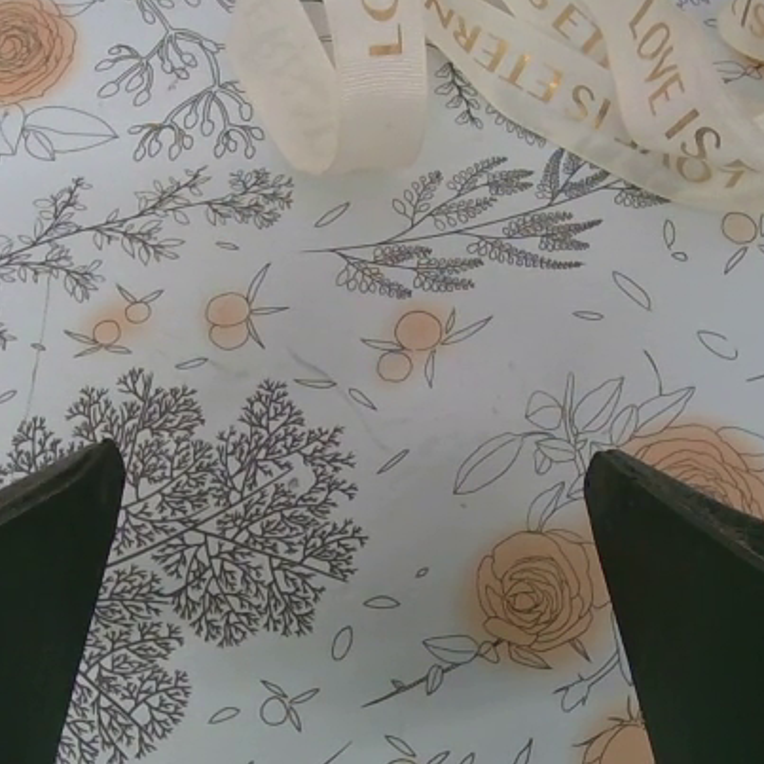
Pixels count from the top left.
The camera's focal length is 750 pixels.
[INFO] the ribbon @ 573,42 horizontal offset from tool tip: Right: 0.062 metres.
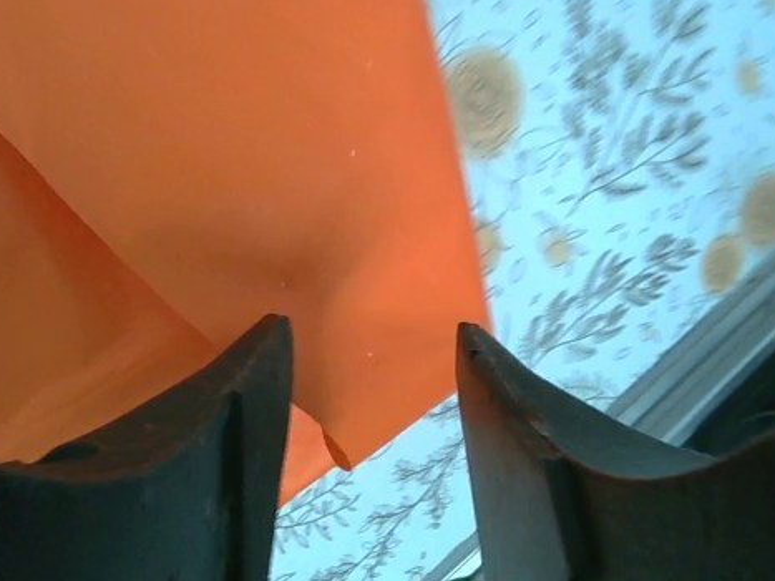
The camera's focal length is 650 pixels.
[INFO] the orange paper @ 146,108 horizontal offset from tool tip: Left: 0.064 metres.
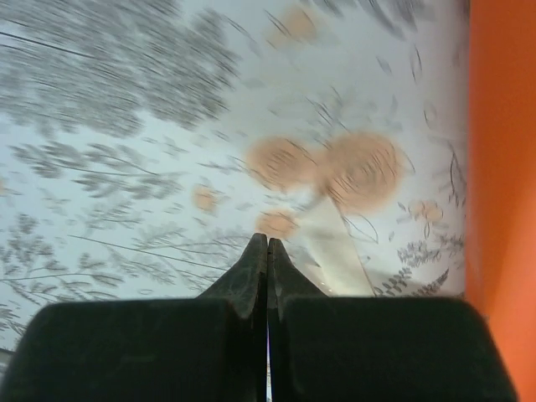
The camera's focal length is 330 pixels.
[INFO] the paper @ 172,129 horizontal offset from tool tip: Left: 0.053 metres.
